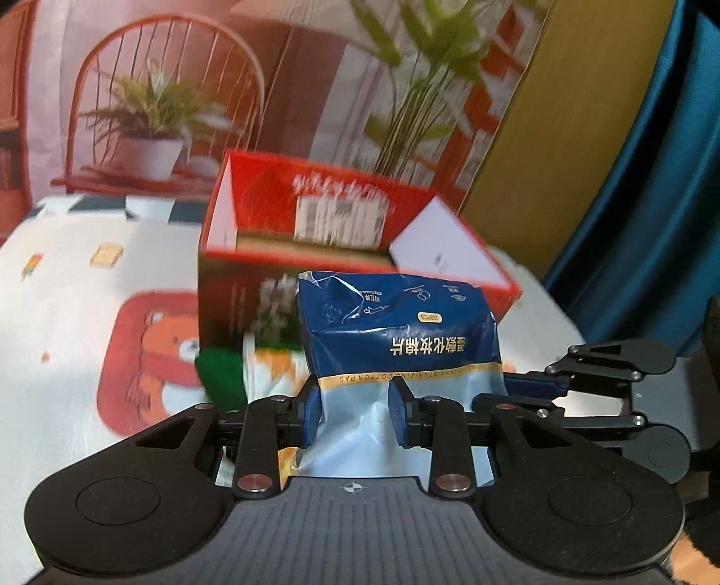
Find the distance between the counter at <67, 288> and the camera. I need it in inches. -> 11.2
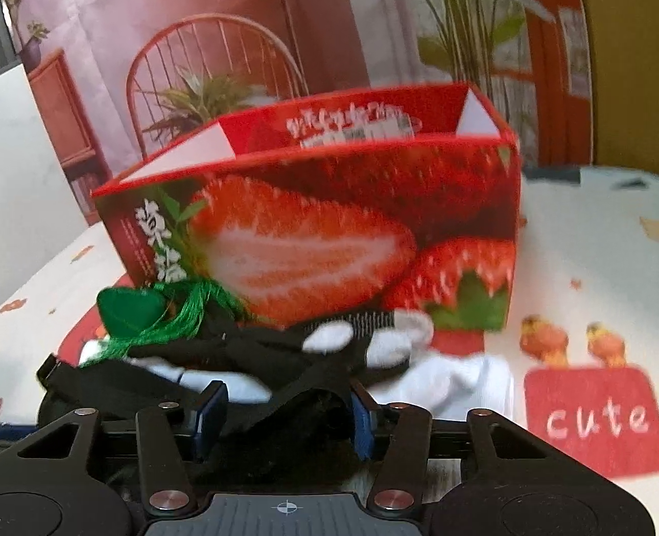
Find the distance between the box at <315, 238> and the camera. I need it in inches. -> 9.2
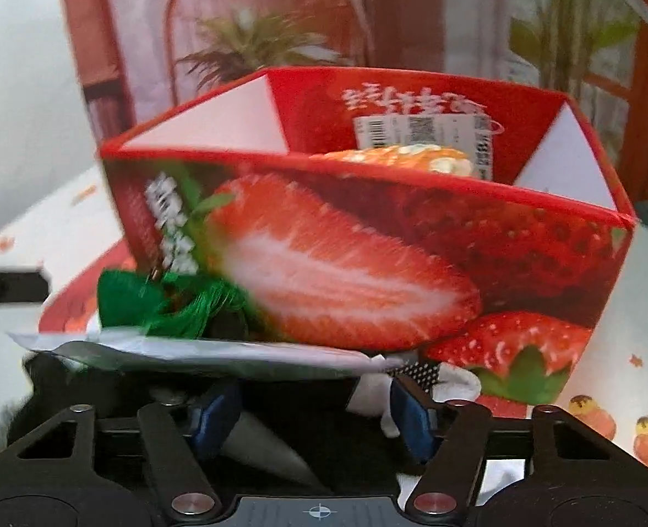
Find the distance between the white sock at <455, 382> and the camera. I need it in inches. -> 8.2
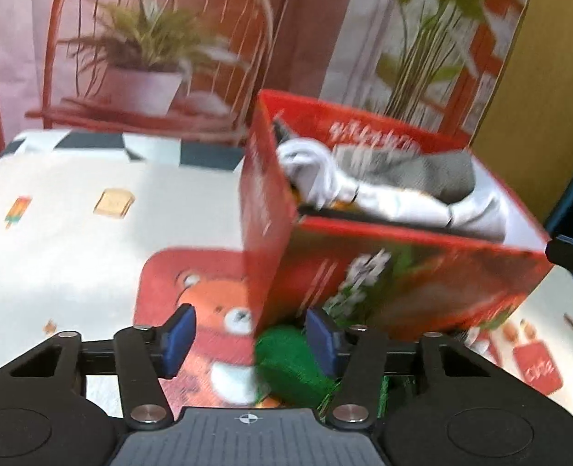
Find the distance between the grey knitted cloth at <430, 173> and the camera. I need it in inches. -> 15.6
